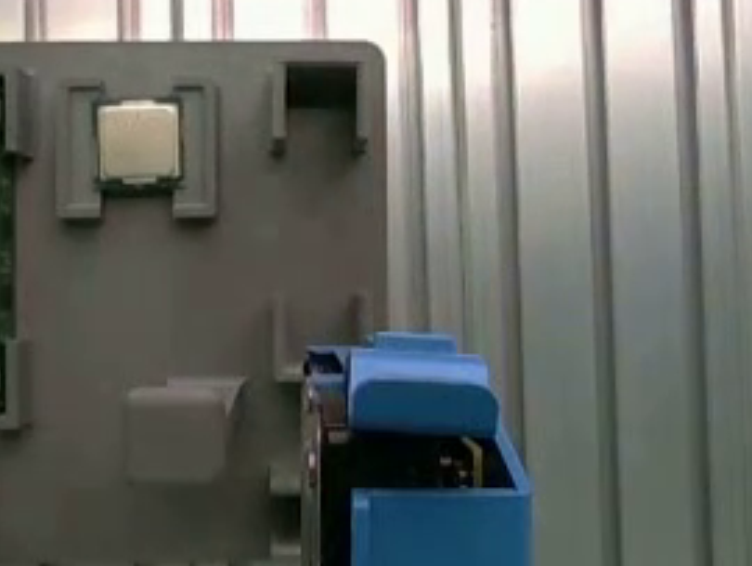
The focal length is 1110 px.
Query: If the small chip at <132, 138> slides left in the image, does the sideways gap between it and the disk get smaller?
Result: no
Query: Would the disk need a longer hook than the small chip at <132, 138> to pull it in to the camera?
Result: no
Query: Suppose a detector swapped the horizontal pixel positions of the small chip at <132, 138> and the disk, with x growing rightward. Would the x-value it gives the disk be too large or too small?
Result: too small
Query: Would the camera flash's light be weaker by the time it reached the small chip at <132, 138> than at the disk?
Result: yes
